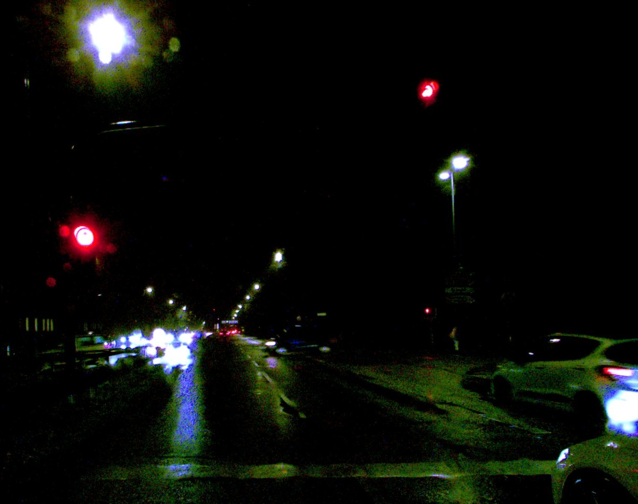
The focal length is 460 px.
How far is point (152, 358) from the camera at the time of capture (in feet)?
46.3

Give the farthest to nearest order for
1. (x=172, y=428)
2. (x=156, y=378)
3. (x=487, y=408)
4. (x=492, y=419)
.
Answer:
1. (x=156, y=378)
2. (x=487, y=408)
3. (x=492, y=419)
4. (x=172, y=428)

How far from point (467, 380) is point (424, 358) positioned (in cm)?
794

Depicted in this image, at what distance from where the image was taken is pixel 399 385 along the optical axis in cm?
1275

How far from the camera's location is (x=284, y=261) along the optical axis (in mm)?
57314

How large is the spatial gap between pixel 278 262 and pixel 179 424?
164 ft

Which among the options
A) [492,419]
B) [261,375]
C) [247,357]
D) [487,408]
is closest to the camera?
[492,419]

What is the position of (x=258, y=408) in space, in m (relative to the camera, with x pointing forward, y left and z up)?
(8.97, 1.16, -3.06)

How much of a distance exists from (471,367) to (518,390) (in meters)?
9.55

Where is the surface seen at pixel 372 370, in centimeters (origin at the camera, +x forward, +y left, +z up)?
(1681, -191, -415)

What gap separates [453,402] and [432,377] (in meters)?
5.24

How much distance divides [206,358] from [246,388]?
1187 inches

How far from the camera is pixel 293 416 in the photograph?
825 centimetres

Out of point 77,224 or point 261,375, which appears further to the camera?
point 261,375

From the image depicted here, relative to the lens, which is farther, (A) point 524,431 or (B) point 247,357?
(B) point 247,357

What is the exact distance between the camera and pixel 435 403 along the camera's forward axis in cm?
985

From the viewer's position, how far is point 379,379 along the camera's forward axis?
1413cm

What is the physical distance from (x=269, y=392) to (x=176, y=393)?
232cm

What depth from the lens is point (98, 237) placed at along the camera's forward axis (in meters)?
8.51

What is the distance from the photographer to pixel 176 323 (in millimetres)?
40084

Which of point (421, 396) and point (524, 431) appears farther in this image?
point (421, 396)

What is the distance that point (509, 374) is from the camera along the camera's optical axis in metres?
9.57

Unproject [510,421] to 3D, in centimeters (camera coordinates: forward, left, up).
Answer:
(804, -310, -276)
